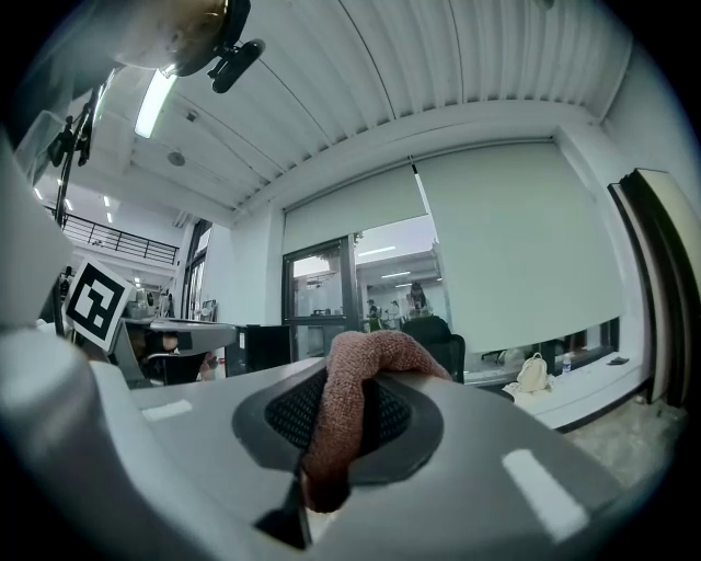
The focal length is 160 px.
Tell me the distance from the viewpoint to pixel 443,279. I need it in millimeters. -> It's 1222 mm away.
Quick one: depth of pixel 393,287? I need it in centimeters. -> Looks like 144.4 cm.
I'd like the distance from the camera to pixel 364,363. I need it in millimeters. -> It's roughly 83 mm from the lens.
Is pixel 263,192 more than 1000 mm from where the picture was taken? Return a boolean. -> true
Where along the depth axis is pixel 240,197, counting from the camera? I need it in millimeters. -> Maybe 2249 mm.
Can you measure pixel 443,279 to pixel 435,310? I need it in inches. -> Straight line: 10.2 in.
